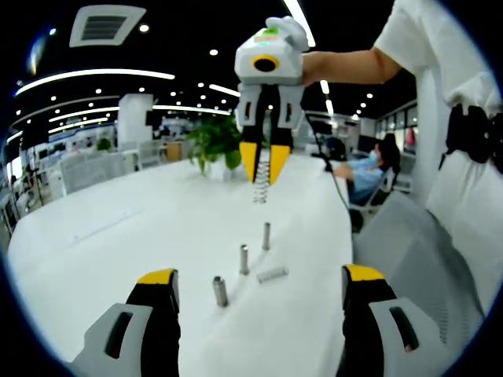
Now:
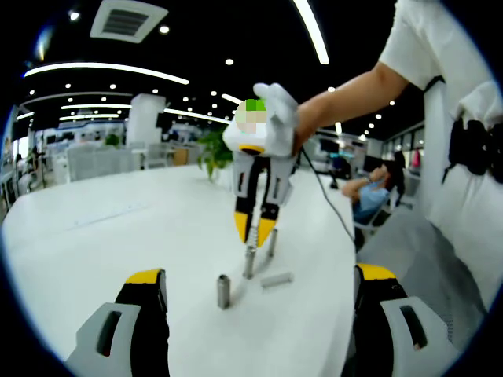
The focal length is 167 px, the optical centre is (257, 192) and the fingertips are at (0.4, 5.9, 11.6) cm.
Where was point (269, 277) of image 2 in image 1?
[265, 272]
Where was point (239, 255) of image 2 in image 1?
[235, 251]
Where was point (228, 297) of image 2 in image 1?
[225, 296]
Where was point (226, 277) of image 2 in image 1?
[221, 279]
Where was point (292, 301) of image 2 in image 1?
[289, 295]
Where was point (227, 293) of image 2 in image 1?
[224, 293]
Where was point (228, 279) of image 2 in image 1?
[222, 280]
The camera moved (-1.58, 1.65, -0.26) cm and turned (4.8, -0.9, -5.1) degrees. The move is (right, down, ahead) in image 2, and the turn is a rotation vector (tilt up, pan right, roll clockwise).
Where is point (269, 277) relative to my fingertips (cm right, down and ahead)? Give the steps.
Match in image 1: (265, 272)
Lens distortion: too large to triangulate
Estimated depth ~ 25.7 cm
Right of the camera ~ 2.1 cm
Down from the camera ~ 14.5 cm
From the fingertips = (right, down, depth) - fingertips = (2.1, 14.5, 25.7) - (0.4, 5.9, 11.6) = (1.7, 8.6, 14.1) cm
Would closing now pinch that exact spot? no
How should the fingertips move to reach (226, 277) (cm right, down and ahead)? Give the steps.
Match in image 1: (221, 279)
Lens distortion: large, but it mostly cancels out here
Without the rotation = (221, 279) rotated by (-4.8, 0.9, 5.1) degrees = (214, 294)
Parallax in y = 294 - 277 = 17 px
Pixels from centre = 294 - 192 = 102 px
Depth = (focal length * move down - pixels from centre * move ahead) / parallax = (167 * 1.65 - 102 * (-0.26)) / 17 = (275.55 - (-26.52)) / 17 = 302.07 / 17 = 17.8 cm
Right of the camera ~ -3.7 cm
Down from the camera ~ 10.2 cm
From the fingertips = (right, down, depth) - fingertips = (-3.7, 10.2, 17.8) - (0.4, 5.9, 11.6) = (-4.1, 4.3, 6.2) cm
Would closing now pinch that exact spot? no
